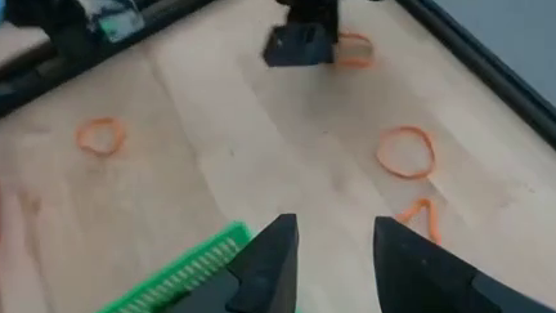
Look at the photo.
- the depth at pixel [503, 229], in cm?
- 35.2 centimetres
- For this image, determine the depth of pixel [332, 245]. Use cm.
- 37.9 centimetres
- does pixel [188, 153] sit further than 20 centimetres away from the lens
- yes
- camera to pixel [433, 103] distance pls
Use cm.
- 42.4 centimetres
